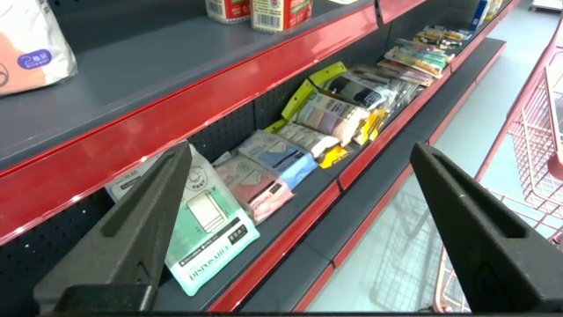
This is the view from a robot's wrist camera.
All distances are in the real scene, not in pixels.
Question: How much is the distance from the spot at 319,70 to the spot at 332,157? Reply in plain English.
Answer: The spot at 332,157 lies at a distance from the spot at 319,70 of about 31.2 centimeters.

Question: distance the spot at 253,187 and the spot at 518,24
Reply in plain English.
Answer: The estimated distance from the spot at 518,24 to the spot at 253,187 is 341.2 centimeters.

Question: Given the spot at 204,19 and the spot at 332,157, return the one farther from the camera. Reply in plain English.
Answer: Measured from the camera, the farther of the spot at 204,19 and the spot at 332,157 is the spot at 332,157.

